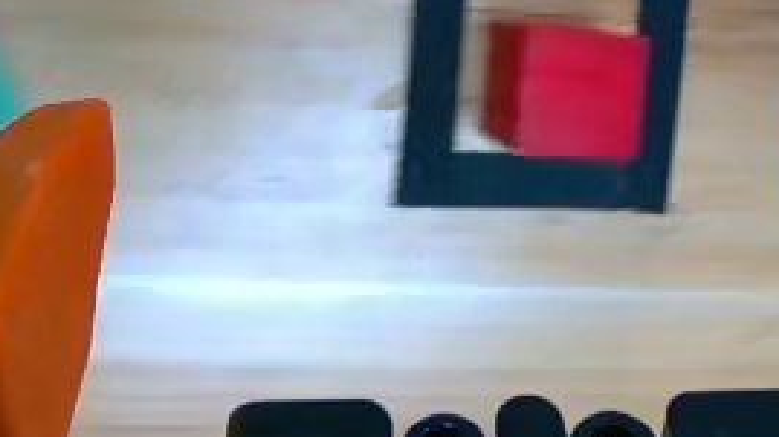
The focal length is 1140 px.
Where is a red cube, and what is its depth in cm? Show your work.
Position in the image: (563, 99)
Edge pixels: (558, 158), (569, 28)
Size in pixels = √((569 - 558)² + (158 - 28)²) = 130 px
Actual size ≈ 4.1 cm
Depth = focal length · actual size / size in pixels = 1140 · 4.1 / 130 = 36.0 cm
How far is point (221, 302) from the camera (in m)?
0.381
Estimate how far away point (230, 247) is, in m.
0.380
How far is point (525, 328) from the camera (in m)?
0.404
